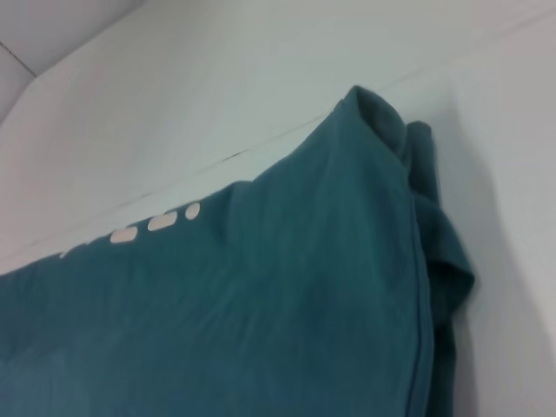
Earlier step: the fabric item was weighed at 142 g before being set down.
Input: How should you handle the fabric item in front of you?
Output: Pinch it gently by an edge and lift slowly so that it doesn't bunch up further.
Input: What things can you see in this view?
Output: A teal cloth and a pale surface with seams
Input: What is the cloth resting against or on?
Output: The teal cloth is on a pale, plain surface.
Input: Find the depth of the point at (319, 21).
Output: Depth: 0.540 m.
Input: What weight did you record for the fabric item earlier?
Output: 142 g
